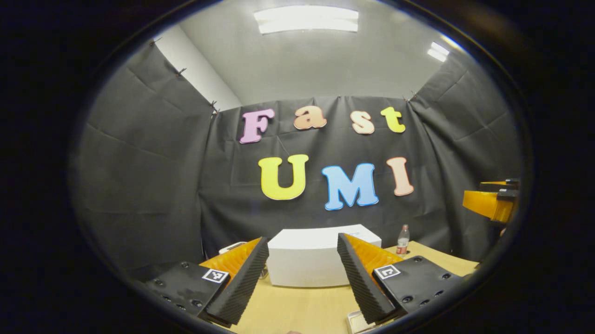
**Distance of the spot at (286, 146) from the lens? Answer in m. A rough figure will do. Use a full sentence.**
The distance between the lens and the spot at (286, 146) is 1.09 metres.

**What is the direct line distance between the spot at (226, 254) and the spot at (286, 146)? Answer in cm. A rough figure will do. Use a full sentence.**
Going straight from the spot at (226, 254) to the spot at (286, 146) covers 103 centimetres.

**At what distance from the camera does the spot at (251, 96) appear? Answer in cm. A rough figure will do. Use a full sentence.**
The camera is separated from the spot at (251, 96) by 256 centimetres.

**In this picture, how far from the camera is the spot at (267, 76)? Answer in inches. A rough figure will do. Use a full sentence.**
In camera coordinates, the spot at (267, 76) has a depth of 82 inches.

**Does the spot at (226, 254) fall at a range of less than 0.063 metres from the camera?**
no

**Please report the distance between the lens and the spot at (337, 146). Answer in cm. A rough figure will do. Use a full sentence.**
The spot at (337, 146) has a depth from the camera of 104 centimetres.

